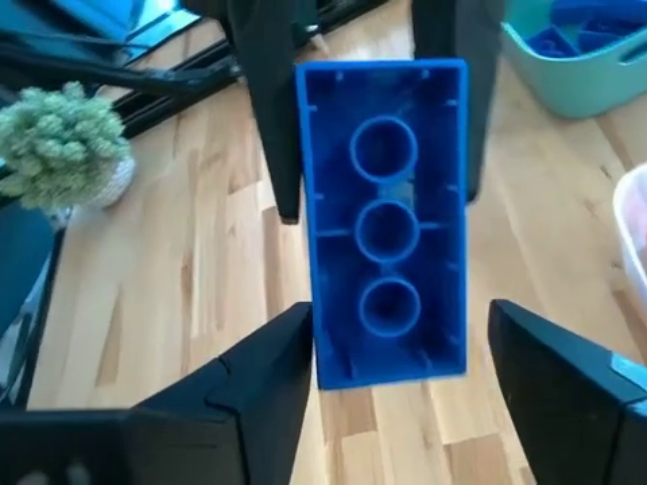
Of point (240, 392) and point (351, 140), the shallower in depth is point (240, 392).
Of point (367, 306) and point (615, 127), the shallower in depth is point (367, 306).
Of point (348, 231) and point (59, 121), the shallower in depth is point (348, 231).
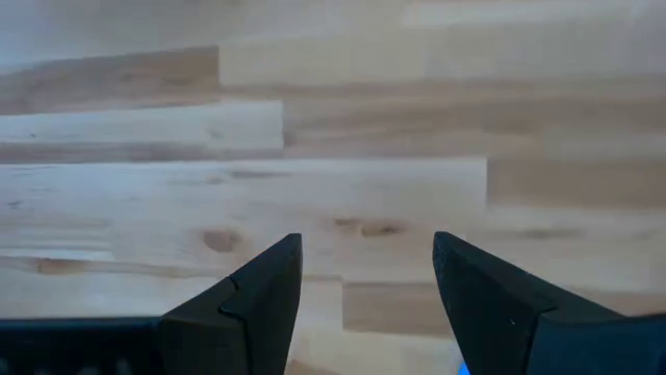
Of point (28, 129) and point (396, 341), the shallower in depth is point (396, 341).
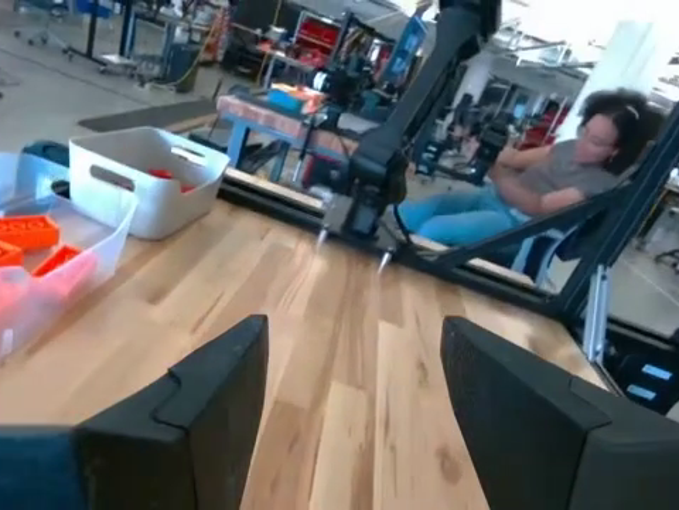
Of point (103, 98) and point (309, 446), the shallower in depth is point (309, 446).
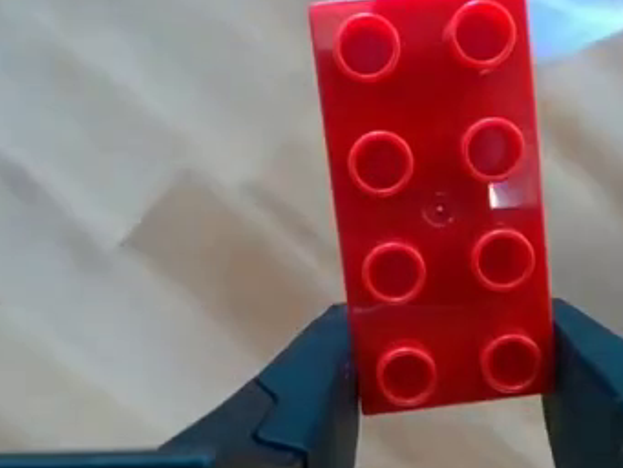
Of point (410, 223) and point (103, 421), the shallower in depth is point (410, 223).
